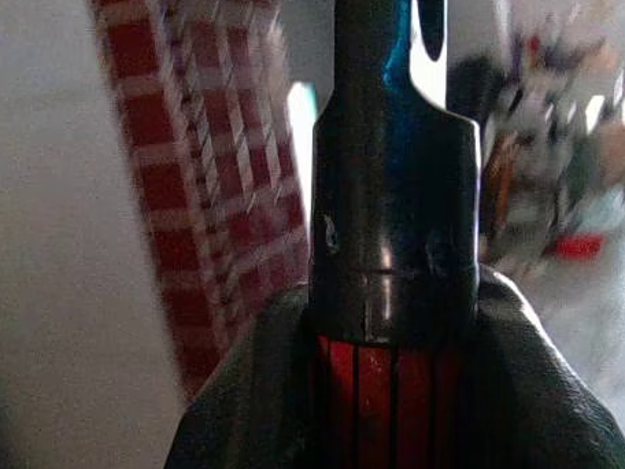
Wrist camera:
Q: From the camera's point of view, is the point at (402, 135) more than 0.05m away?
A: Yes.
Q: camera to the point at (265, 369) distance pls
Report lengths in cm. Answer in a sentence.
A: The z-distance from the camera to the point at (265, 369) is 6.8cm.
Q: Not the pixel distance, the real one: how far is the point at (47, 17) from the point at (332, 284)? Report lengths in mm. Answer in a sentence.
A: Measured in 3D, the distance from the point at (47, 17) to the point at (332, 284) is 416mm.
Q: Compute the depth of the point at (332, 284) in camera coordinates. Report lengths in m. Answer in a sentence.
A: The distance from the camera to the point at (332, 284) is 0.071m.
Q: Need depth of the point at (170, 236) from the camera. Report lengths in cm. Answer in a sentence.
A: From the lens, the point at (170, 236) is about 40.0cm away.
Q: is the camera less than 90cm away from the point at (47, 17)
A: Yes.
